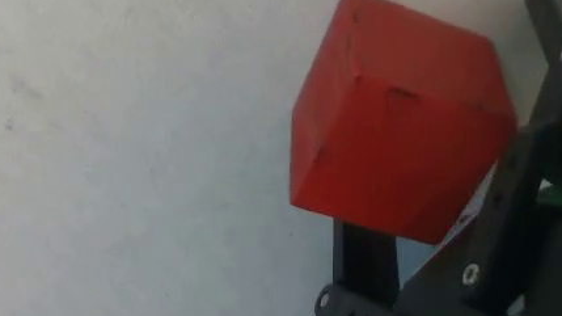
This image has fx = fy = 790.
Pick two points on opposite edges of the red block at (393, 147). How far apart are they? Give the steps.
Real span ~ 6.6 cm
Edge pixels: (364, 226), (440, 21)
Span in pixels = sqrt((440 - 364)**2 + (226 - 21)**2) = 219 px
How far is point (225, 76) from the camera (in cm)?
25.5
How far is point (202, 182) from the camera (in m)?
0.284
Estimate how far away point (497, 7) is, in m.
0.243
